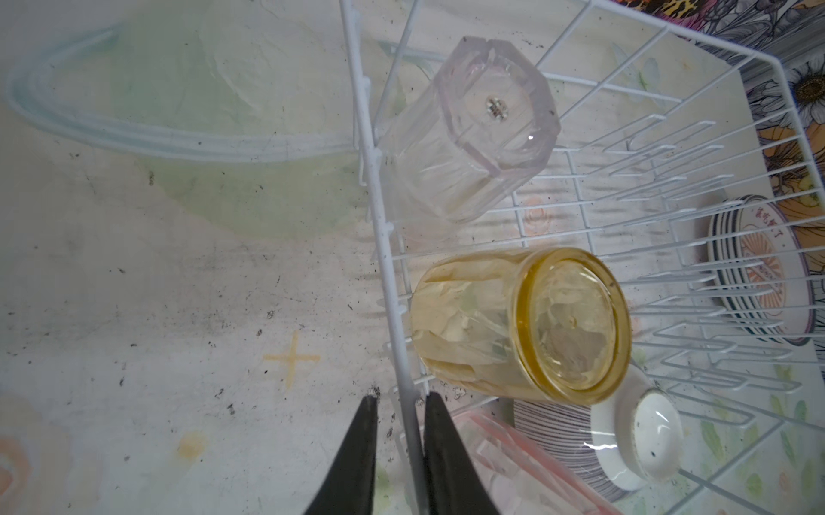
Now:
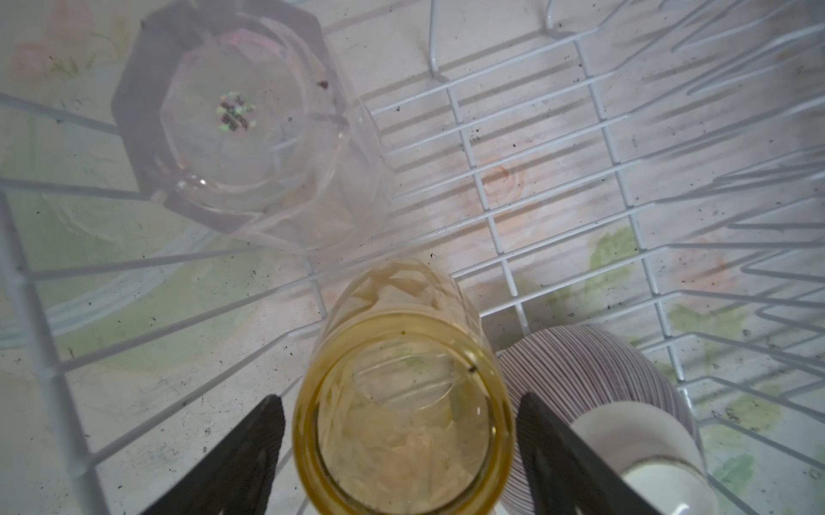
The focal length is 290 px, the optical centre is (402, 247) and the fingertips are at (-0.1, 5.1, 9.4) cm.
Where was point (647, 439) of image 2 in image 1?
[642, 382]
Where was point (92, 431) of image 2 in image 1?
[132, 268]
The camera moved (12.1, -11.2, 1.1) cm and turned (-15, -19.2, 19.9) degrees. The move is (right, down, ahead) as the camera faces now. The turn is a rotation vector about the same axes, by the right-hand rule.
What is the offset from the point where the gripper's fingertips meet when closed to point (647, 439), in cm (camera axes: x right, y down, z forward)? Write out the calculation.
Match in image 1: (642, 382)
Lens distortion: small
Without the rotation = (642, 382) rotated by (15, 19.2, -19.9) degrees = (891, 197)
Parallax in x = 891 - 647 = 244 px
Pixels from centre = 891 - 402 = 489 px
Depth = (focal length · move right - pixels from centre · move ahead) / parallax = (290 · 12.1 - 489 · 1.1) / 244 = (3509 - 537.9) / 244 = 2971.1 / 244 = 12.2 cm
Right of the camera ≈ 10.3 cm
Down from the camera ≈ 7.6 cm
Offset = (right, down, depth) - fingertips = (10.3, 7.6, 12.2) - (-0.1, 5.1, 9.4) = (10.4, 2.5, 2.8) cm
Between the fingers? no
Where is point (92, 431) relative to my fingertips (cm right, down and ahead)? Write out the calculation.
Match in image 1: (132, 268)
Lens distortion: small
Without the rotation = (132, 268) rotated by (15, 19.2, -19.9) degrees = (282, 253)
Parallax in x = 282 - 92 = 190 px
Pixels from centre = 282 - 402 = -120 px
Depth = (focal length · move right - pixels from centre · move ahead) / parallax = (290 · 12.1 - (-120) · 1.1) / 190 = (3509 - (-132)) / 190 = 3641 / 190 = 19.2 cm
Right of the camera ≈ -20.5 cm
Down from the camera ≈ 11.5 cm
Offset = (right, down, depth) - fingertips = (-20.5, 11.5, 19.2) - (-0.1, 5.1, 9.4) = (-20.4, 6.4, 9.8) cm
Between the fingers? no
